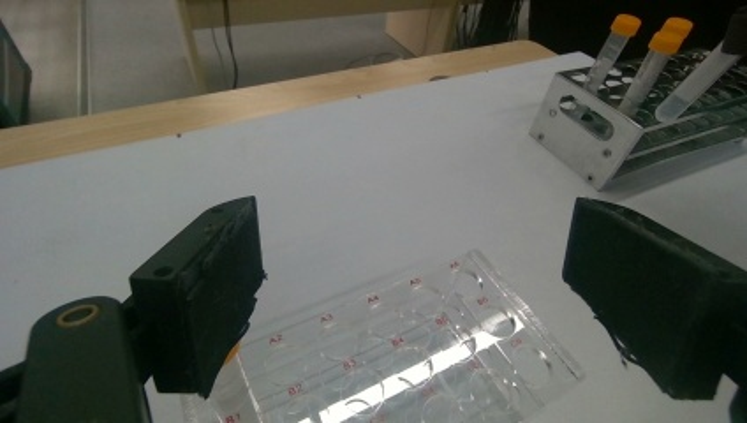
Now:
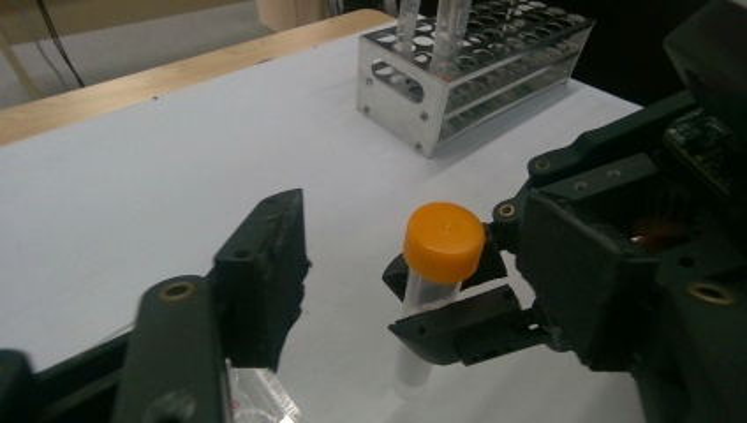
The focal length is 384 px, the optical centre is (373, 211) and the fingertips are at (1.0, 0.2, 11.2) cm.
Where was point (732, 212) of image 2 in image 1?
out of view
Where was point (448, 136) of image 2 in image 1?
[622, 174]
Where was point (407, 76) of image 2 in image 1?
[595, 114]
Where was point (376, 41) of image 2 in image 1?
[571, 79]
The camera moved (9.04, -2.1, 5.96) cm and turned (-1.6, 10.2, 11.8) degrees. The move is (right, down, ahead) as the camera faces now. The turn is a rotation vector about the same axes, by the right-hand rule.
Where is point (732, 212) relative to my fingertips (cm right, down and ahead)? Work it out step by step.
Same point in image 1: out of view, so can't triangulate
Depth ≈ 9.6 cm
Right of the camera = (x - centre x) * depth / focal length = (732 - 373) * 9.6 / 384 = 9.0 cm
Down from the camera = (y - centre y) * depth / focal length = (212 - 211) * 9.6 / 384 = 0.0 cm
Offset = (right, down, depth) - fingertips = (9.0, 0.0, 9.6) - (1.0, 0.2, 11.2) = (8.0, -0.2, -1.6) cm
Would closing now pinch that exact spot? no
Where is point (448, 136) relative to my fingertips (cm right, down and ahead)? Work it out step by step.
Same point in image 1: (622, 174)
Lens distortion: small
With the camera's turn undone = (622, 174) rotated by (1.6, -10.2, -11.8) degrees = (523, 128)
Parallax in x = 523 - 448 = 75 px
Pixels from centre = 523 - 373 = 150 px
Depth = (focal length * move right - pixels from centre * move ahead) / parallax = (384 * 9.04 - 150 * 5.96) / 75 = (3471.36 - 894) / 75 = 2577.36 / 75 = 34.4 cm
Right of the camera = (x - centre x) * depth / focal length = (448 - 373) * 34.4 / 384 = 6.7 cm
Down from the camera = (y - centre y) * depth / focal length = (136 - 211) * 34.4 / 384 = -6.7 cm
Offset = (right, down, depth) - fingertips = (6.7, -6.7, 34.4) - (1.0, 0.2, 11.2) = (5.7, -6.9, 23.2) cm
Would closing now pinch that exact spot? no
